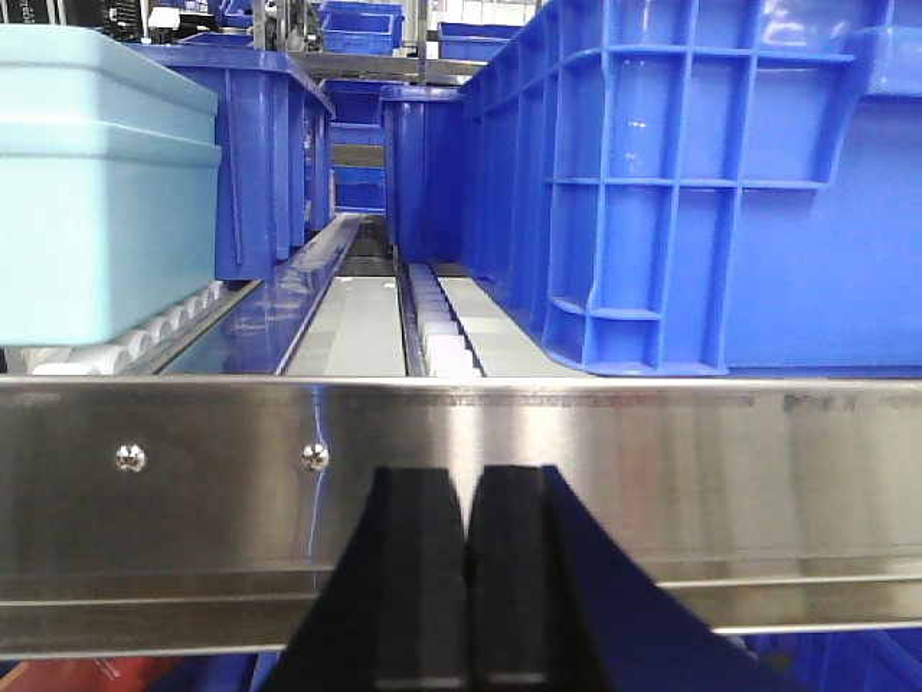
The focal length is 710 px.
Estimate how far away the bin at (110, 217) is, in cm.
31.7
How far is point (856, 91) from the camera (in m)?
0.28
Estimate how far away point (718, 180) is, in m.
0.29
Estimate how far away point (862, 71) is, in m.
0.28
